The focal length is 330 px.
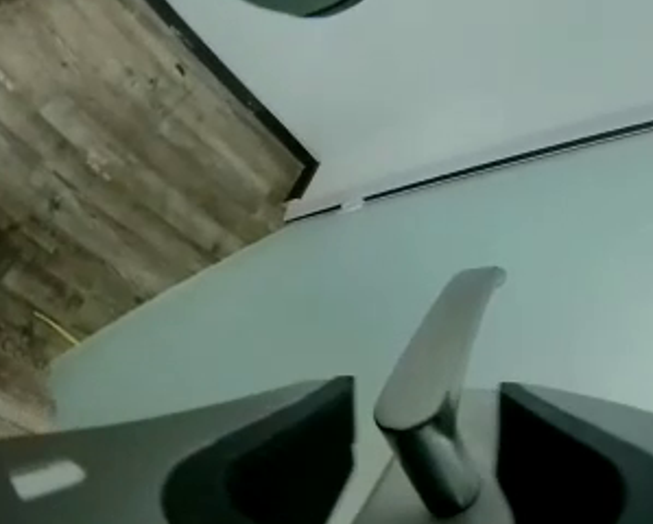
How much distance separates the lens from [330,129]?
1.062m

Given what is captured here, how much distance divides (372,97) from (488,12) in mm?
407

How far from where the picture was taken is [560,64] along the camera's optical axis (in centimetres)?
52.2

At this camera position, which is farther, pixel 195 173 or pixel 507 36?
pixel 195 173

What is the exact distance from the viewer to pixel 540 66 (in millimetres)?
553

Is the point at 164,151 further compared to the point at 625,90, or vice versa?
the point at 164,151

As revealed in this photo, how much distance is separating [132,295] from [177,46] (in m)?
0.744

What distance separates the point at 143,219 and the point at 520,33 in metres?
1.048

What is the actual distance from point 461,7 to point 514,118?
12.10 inches

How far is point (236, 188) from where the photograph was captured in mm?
1098

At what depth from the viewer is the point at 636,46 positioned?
39.0cm

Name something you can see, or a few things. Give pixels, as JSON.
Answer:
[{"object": "grey lever handle", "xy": [440, 350]}]

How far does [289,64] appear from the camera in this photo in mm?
911

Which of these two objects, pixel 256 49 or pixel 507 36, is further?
pixel 256 49

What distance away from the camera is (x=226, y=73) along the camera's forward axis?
101.7cm

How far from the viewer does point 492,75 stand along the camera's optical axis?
2.084 feet

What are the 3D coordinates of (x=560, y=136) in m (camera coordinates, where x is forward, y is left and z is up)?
(0.569, -0.503, 0.279)

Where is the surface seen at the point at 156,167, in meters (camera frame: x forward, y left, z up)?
(0.925, 0.494, 0.256)
